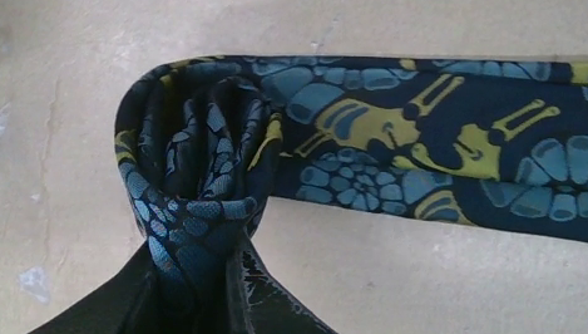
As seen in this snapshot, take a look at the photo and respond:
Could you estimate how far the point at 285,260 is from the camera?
0.21m

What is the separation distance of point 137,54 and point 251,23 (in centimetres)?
4.7

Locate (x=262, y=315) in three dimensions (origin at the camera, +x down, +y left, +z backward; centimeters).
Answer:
(2.4, 0.5, -8.9)

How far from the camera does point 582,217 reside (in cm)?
18.8

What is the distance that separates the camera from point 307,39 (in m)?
0.20

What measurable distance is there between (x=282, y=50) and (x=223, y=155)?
0.07 meters

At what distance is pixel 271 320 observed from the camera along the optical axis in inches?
3.44

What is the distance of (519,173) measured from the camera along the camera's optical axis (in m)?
0.18

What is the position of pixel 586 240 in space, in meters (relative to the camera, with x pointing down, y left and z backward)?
(0.024, -0.096, -0.190)

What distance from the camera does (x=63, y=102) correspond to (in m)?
0.21

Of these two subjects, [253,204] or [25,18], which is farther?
[25,18]

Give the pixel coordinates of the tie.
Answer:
(494, 153)

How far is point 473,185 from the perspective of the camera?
19.0cm

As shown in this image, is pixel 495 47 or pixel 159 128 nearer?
pixel 159 128

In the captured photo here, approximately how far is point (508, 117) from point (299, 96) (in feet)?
0.22

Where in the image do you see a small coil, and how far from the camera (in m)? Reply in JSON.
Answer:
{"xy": [193, 134], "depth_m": 0.145}

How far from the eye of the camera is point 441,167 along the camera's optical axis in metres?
0.19

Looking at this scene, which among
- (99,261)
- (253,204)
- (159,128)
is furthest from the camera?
(99,261)

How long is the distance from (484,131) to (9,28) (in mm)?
185
